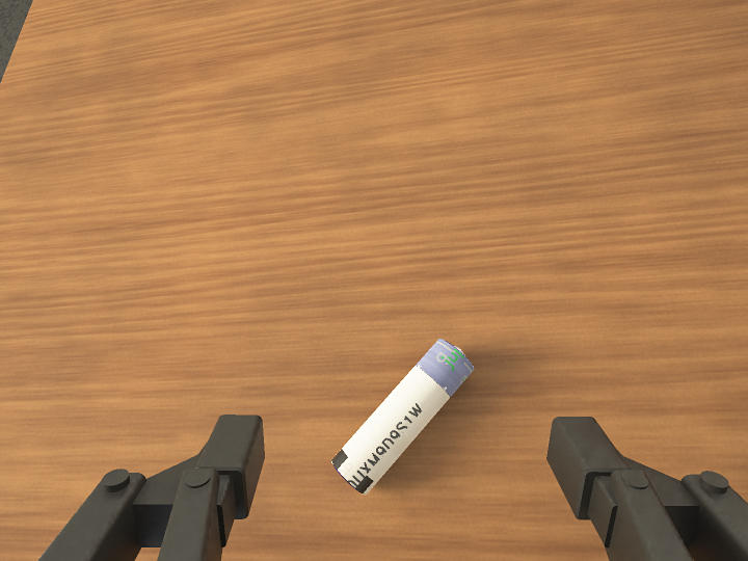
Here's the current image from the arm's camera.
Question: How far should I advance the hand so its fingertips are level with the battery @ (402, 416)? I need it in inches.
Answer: Approximately 1.1 inches

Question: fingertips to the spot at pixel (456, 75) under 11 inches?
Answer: Yes

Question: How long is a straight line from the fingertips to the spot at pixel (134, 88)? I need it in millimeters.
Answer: Approximately 226 millimeters

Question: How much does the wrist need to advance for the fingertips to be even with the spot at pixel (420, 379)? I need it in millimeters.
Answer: Approximately 33 millimeters

